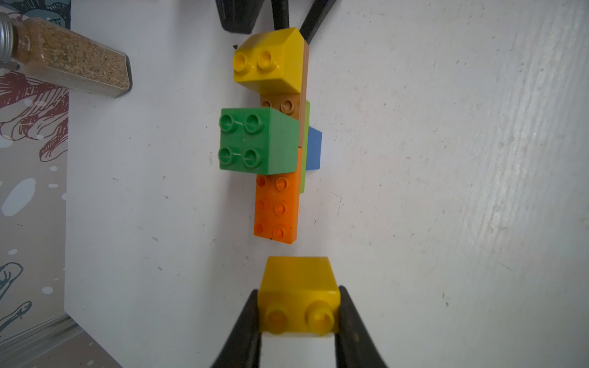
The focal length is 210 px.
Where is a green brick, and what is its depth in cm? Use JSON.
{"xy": [258, 148], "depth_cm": 10.3}
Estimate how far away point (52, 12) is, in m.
0.347
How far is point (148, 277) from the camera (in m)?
0.304
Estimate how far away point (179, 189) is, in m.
0.265
